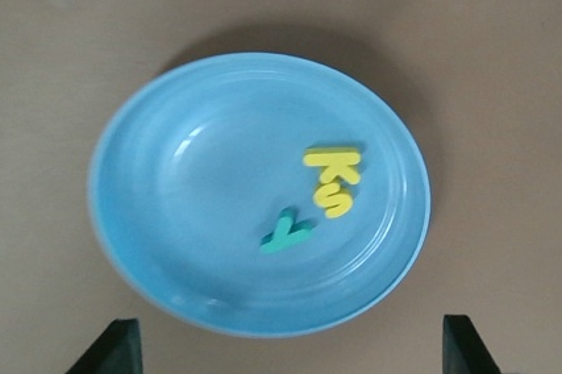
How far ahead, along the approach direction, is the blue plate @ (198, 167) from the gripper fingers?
0.147 meters
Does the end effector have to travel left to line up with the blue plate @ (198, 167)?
yes
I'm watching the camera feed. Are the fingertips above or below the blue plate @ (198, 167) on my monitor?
below
